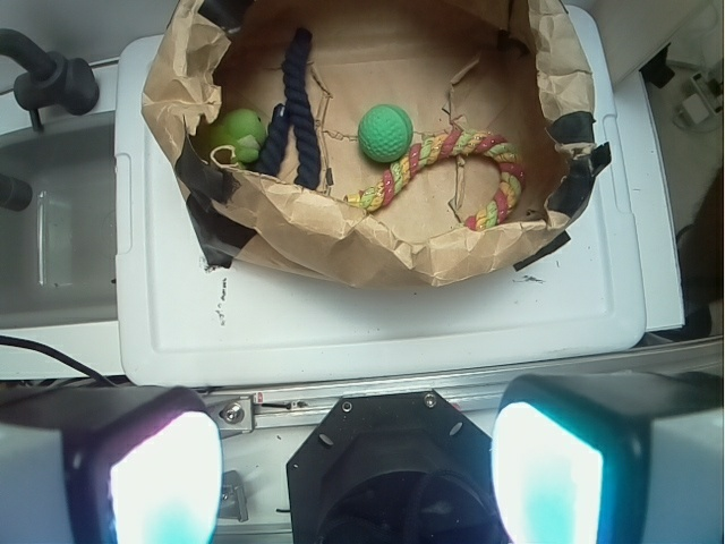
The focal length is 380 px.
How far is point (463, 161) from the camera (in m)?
0.28
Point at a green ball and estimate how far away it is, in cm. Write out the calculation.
Location: (386, 134)
Edge pixels: (385, 104), (385, 162)
Size in the image = 162 - 104 = 58 px
Physical size: about 4.2 cm
Depth = focal length * physical size / size in the image = 380 * 4.2 / 58 = 27.5 cm
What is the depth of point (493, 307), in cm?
28.8
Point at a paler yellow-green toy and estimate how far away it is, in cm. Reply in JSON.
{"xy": [235, 134], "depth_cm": 26.5}
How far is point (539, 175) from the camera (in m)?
0.25
